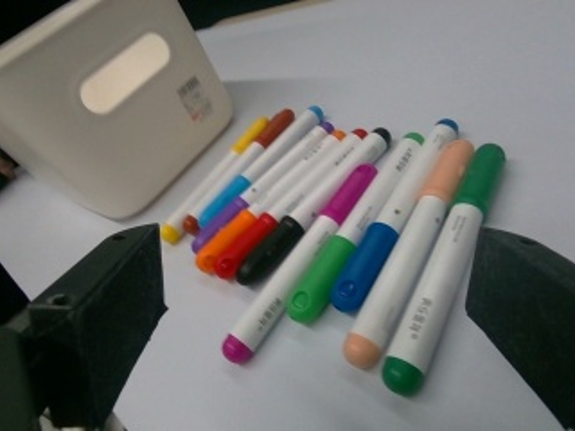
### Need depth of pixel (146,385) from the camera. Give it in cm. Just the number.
20.8

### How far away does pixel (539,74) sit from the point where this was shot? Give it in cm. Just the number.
25.0

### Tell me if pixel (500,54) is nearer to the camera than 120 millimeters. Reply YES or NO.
NO.

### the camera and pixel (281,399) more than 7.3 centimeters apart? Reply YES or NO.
YES.

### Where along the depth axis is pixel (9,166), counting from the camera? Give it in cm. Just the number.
56.4

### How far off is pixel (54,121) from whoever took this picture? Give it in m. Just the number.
0.270

